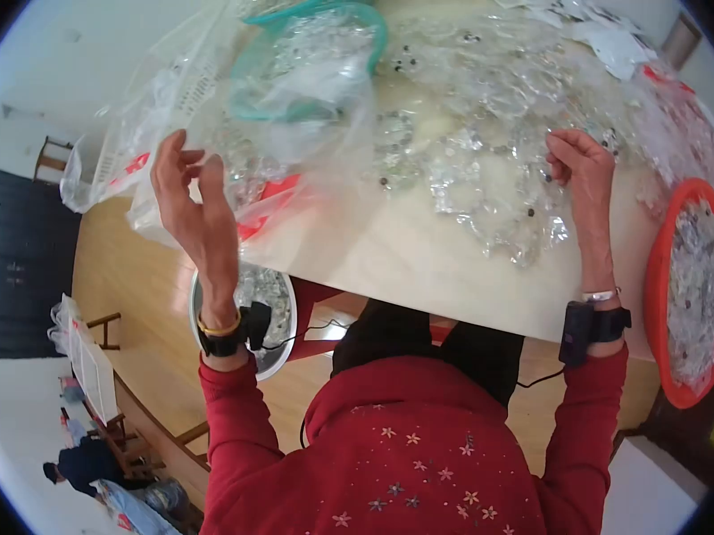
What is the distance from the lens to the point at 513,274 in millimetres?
280

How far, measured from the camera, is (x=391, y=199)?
0.325 metres

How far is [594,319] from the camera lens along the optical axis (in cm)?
19.8

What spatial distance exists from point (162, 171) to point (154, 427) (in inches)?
56.24

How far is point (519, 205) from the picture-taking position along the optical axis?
27.1cm

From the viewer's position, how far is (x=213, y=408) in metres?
0.275

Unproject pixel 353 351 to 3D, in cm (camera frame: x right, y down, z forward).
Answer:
(-0.7, 17.1, 54.1)

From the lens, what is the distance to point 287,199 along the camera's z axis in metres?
0.297

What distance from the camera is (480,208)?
0.283m

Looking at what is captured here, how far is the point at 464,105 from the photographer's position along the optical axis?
0.284 metres

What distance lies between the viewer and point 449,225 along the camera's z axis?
303 millimetres

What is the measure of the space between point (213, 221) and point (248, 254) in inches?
7.08

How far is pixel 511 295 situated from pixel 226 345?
1.103 feet

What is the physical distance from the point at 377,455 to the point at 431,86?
1.461 ft

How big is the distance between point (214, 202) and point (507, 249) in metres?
0.305

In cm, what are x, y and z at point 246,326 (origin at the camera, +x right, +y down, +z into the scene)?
(-13.0, 7.0, 30.2)

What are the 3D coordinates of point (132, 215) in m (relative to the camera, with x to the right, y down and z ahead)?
(-0.268, -0.062, 0.241)
